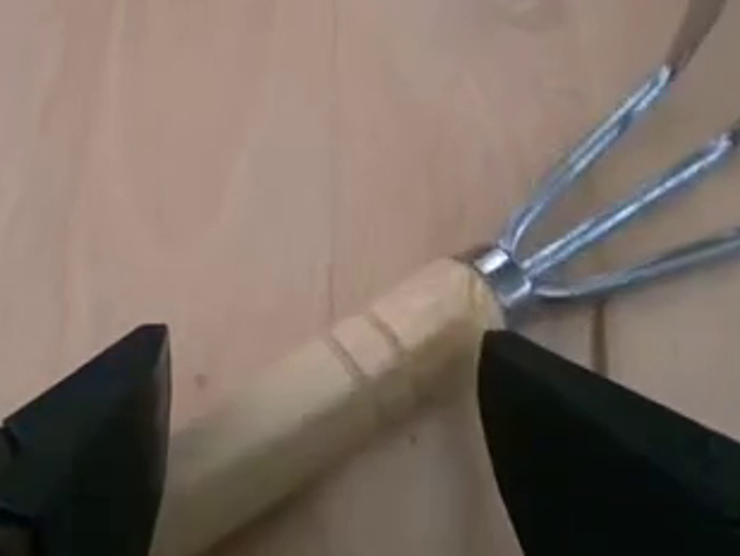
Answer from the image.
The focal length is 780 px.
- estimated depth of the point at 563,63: 15.0 cm
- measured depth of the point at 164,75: 14.7 cm
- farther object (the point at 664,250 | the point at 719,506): the point at 664,250
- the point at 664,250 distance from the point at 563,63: 4.0 cm
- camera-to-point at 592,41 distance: 15.2 cm
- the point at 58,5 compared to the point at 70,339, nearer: the point at 70,339
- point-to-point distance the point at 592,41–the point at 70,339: 11.0 cm
